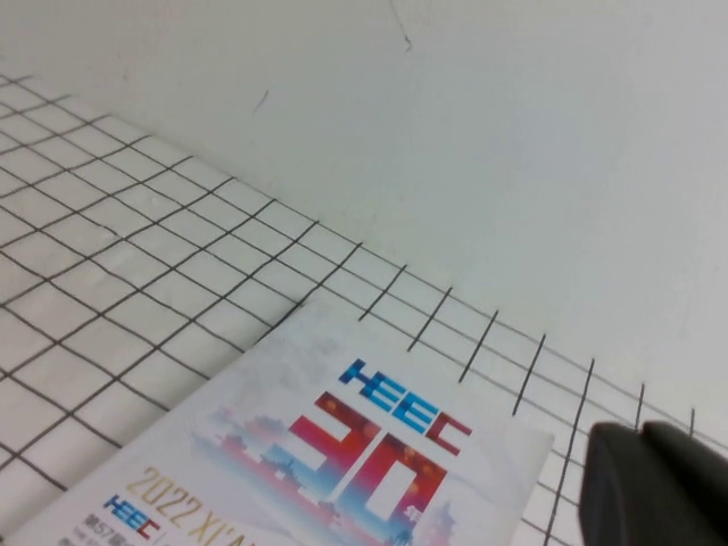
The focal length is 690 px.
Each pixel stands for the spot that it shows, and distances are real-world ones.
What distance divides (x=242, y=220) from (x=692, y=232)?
0.377 metres

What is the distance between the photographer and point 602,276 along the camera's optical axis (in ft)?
1.935

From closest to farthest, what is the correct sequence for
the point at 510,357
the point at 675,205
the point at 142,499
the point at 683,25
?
the point at 142,499 < the point at 683,25 < the point at 675,205 < the point at 510,357

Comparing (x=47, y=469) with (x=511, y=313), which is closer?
(x=47, y=469)

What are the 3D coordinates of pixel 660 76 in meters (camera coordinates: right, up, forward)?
(0.212, 0.150, 0.493)

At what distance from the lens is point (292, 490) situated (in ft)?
1.317

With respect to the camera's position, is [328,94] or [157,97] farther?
[157,97]

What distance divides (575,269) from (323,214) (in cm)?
23.8

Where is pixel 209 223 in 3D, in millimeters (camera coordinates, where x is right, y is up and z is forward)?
(-133, 58, 609)

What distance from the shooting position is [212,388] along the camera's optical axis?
444 millimetres

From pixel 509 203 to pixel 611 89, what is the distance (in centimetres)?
12.1

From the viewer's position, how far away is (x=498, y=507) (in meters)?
0.442

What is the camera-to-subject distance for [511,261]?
61.4cm

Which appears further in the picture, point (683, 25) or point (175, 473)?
point (683, 25)

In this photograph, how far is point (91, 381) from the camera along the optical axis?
43.5 cm

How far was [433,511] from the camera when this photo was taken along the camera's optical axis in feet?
1.390

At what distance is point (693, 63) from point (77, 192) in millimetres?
481

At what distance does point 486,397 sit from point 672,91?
26.3cm

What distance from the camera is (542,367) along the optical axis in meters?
0.600

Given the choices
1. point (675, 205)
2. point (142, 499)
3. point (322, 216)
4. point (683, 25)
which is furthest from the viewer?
point (322, 216)

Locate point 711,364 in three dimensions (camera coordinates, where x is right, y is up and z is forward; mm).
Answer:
(298, -65, 593)

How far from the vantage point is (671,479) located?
0.094 meters

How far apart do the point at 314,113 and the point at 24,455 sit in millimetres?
372
